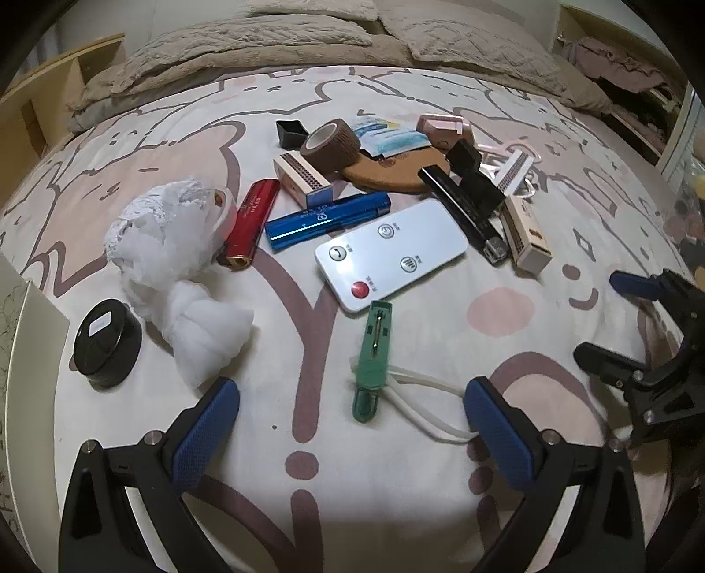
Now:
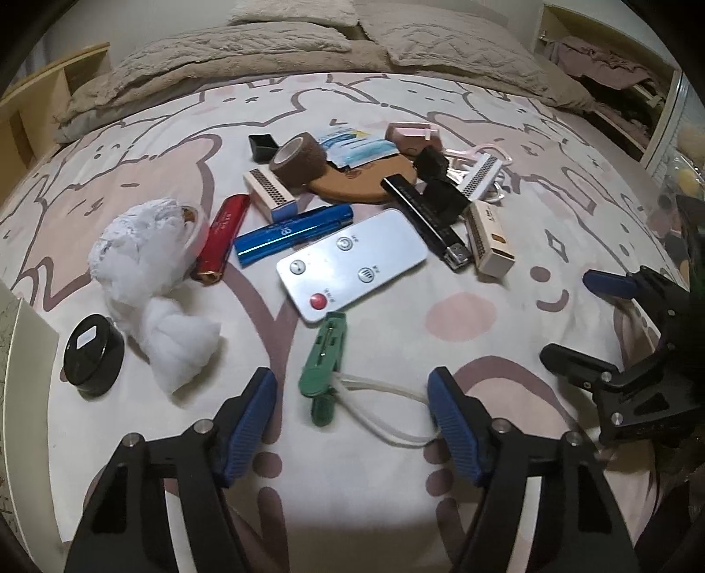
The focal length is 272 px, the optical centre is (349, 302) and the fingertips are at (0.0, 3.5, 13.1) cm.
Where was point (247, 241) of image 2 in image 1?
[280, 226]
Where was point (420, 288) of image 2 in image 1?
[460, 280]
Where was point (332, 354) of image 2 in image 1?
[384, 345]
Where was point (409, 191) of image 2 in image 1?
[447, 182]
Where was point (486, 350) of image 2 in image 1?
[525, 346]
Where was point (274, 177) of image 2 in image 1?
[306, 162]
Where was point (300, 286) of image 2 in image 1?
[341, 273]
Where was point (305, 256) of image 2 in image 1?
[345, 242]
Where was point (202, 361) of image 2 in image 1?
[232, 351]
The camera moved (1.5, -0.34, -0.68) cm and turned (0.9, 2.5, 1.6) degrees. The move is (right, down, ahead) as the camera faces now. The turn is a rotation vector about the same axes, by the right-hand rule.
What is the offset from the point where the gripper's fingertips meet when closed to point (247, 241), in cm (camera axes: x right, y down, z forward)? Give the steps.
Match in image 1: (280, 226)
Lens distortion: too large to triangulate
Estimated depth ≈ 15.9 cm
Right of the camera ≈ -6.4 cm
Down from the camera ≈ -3.8 cm
From the fingertips = (right, down, depth) - fingertips = (-6.4, -3.8, 15.9) - (0.0, 3.5, 13.1) = (-6.4, -7.3, 2.8) cm
Would closing now pinch that exact spot? no
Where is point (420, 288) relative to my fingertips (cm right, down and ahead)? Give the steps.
Match in image 1: (460, 280)
Lens distortion: too large to triangulate
Estimated depth ≈ 15.0 cm
Right of the camera = (x - centre x) × depth / focal length = (420 - 349) × 15.0 / 272 = 3.9 cm
Down from the camera = (y - centre y) × depth / focal length = (288 - 302) × 15.0 / 272 = -0.8 cm
From the fingertips = (right, down, depth) - fingertips = (3.9, -0.8, 15.0) - (0.0, 3.5, 13.1) = (3.9, -4.3, 1.9) cm
Would closing now pinch that exact spot? no
